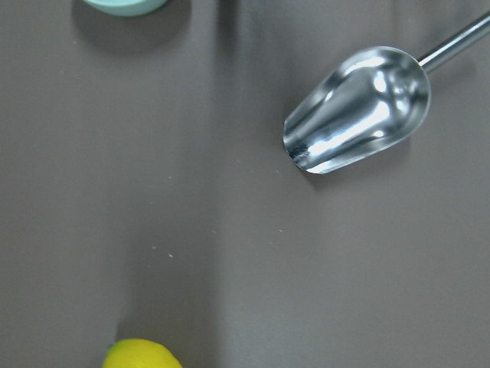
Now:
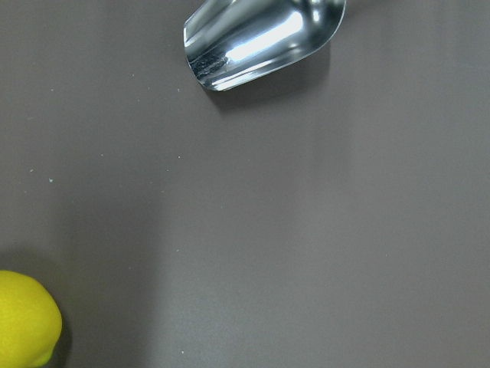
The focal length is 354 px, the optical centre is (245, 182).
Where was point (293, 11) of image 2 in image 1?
[380, 103]
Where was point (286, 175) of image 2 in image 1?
[377, 243]
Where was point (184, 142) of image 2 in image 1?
[284, 218]
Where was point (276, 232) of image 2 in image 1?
[371, 297]
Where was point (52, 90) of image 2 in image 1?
[171, 177]
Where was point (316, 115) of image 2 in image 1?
[401, 188]
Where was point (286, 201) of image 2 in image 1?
[379, 267]
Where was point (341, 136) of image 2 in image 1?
[425, 206]
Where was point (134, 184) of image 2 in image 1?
[242, 256]
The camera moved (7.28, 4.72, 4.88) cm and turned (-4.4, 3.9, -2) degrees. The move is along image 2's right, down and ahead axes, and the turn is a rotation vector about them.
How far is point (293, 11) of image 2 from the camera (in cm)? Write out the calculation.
Same point in image 1: (380, 103)
Lens distortion: small
With the camera's turn undone = (380, 103) rotated by (4.4, -3.9, 2) degrees = (358, 81)
Parallax in y = 81 − 11 = 70 px
Pixels from centre = 81 − 182 = -101 px
Depth = (focal length × move down − pixels from centre × move ahead) ÷ parallax = (354 × 4.72 − (-101) × 4.88) ÷ 70 = (1670.88 − (-492.88)) ÷ 70 = 2163.76 ÷ 70 = 30.9 cm
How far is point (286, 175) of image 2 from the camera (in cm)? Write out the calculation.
Same point in image 1: (377, 243)
Lens distortion: small
With the camera's turn undone = (377, 243) rotated by (4.4, -3.9, 2) degrees = (347, 218)
Parallax in x = 347 − 286 = 61 px
Pixels from centre = 347 − 245 = 102 px
Depth = (focal length × move right − pixels from centre × move ahead) ÷ parallax = (354 × 7.28 − 102 × 4.88) ÷ 61 = (2577.12 − 497.76) ÷ 61 = 2079.36 ÷ 61 = 34.1 cm
